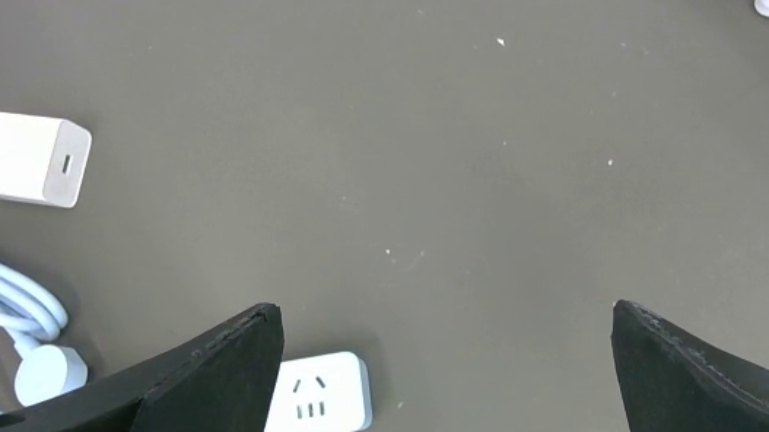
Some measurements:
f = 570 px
From the camera's view, can you rule out the small white socket block at (314,397) being to the right of the white charger cube at (29,158)?

no

Is the small white socket block at (314,397) inside a full-height crop that spans from the image's left edge to the gripper?

yes

